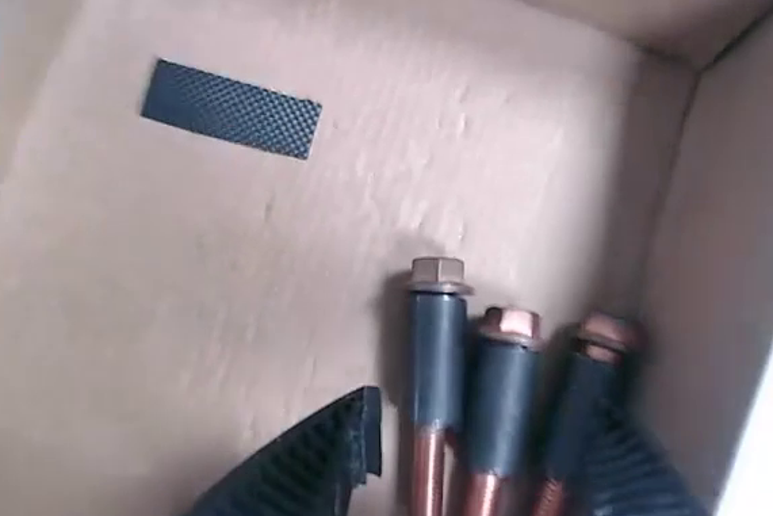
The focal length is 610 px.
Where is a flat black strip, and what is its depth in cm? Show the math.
Pixel: (230, 109)
Endpoints: (146, 87), (314, 134)
Span in pixels = sqrt((314 - 146)**2 + (134 - 87)**2) = 174 px
True span ~ 4.9 cm
Depth = focal length * true span / span in pixels = 610 * 4.9 / 174 = 17.2 cm
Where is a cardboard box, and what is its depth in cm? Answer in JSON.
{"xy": [180, 323], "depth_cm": 17.2}
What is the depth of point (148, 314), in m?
0.172
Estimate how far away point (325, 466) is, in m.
0.108
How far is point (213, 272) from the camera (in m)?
0.173
